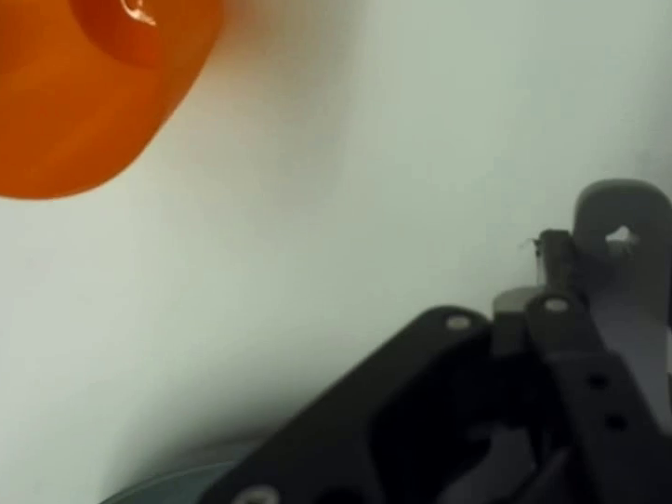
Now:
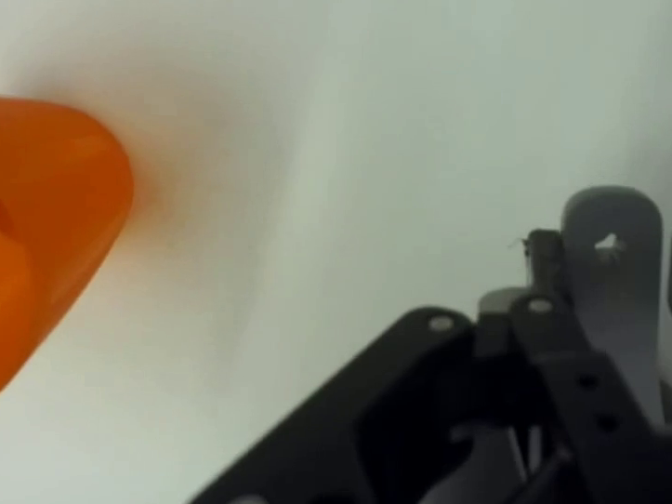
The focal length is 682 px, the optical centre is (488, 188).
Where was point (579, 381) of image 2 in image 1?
on the gripper
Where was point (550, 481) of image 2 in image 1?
on the gripper
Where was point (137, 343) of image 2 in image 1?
[243, 159]
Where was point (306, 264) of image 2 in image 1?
[394, 67]
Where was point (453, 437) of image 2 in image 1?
on the gripper
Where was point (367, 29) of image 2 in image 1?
out of view
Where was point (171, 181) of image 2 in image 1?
out of view
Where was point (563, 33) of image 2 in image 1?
out of view
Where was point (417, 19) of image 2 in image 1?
out of view
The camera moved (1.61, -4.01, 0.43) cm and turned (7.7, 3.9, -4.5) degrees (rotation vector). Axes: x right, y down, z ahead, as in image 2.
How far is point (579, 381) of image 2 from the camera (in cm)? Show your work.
Same point in image 1: it moves with the camera, so can't triangulate
Estimated depth ≈ 9.8 cm
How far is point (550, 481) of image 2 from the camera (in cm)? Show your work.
Same point in image 1: it moves with the camera, so can't triangulate
Estimated depth ≈ 8.7 cm
